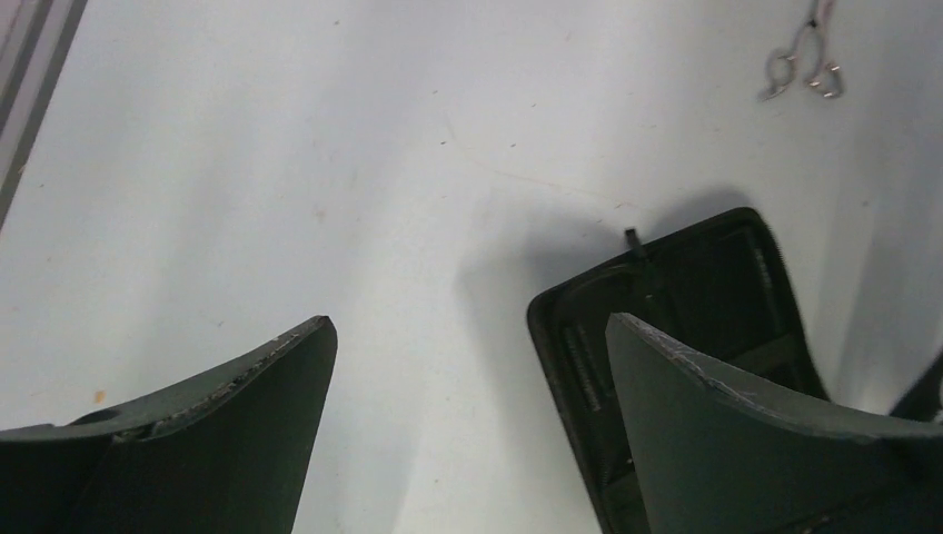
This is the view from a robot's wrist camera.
L/R of the scissors w.r.t. gripper: Right
gripper advance to level with the scissors: 0.28m
